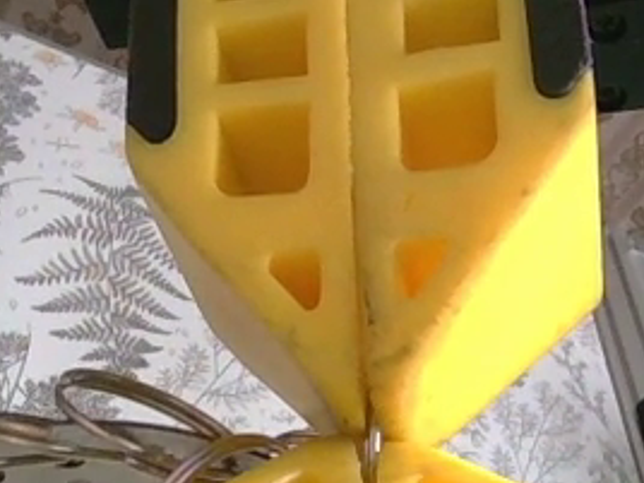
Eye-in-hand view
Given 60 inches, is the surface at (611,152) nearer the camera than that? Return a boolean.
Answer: True
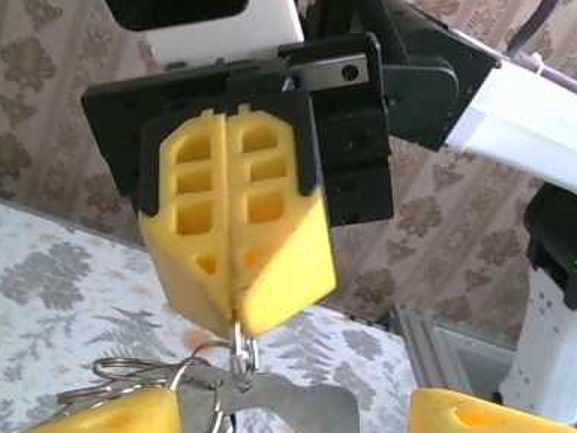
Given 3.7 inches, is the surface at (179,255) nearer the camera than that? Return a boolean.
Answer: False
